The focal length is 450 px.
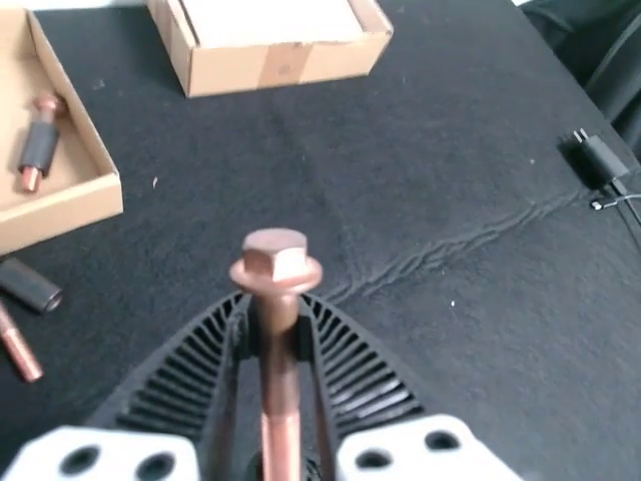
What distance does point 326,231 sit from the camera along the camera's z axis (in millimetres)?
327

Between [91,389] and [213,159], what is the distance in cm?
16.3

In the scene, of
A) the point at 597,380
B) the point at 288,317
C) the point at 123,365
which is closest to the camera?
the point at 288,317

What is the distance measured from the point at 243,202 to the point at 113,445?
0.250 meters

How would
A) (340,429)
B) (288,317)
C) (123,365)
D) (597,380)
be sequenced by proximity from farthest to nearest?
(597,380) > (123,365) > (288,317) > (340,429)

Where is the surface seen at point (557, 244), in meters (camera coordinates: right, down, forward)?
(0.212, 0.008, 0.396)

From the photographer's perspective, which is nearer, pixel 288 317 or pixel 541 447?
pixel 288 317

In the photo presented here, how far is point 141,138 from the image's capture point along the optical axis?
0.310 m

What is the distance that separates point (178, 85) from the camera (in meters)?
0.336

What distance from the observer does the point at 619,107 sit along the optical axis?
61.6cm

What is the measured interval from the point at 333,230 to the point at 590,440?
0.241 meters

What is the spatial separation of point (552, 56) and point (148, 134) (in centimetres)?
44.5

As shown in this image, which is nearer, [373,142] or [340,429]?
[340,429]

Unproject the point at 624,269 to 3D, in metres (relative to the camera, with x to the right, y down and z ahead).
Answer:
(0.281, 0.031, 0.410)

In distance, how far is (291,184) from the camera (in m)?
0.334

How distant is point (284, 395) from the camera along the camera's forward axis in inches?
5.01

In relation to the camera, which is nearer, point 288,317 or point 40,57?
point 288,317

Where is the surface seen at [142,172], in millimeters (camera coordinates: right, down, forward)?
(-111, -41, 301)

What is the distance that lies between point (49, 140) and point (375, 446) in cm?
28.0

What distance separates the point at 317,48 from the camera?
0.350 meters

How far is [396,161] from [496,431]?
21.1 cm

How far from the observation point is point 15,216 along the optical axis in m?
0.235

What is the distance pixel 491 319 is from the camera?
0.343 meters
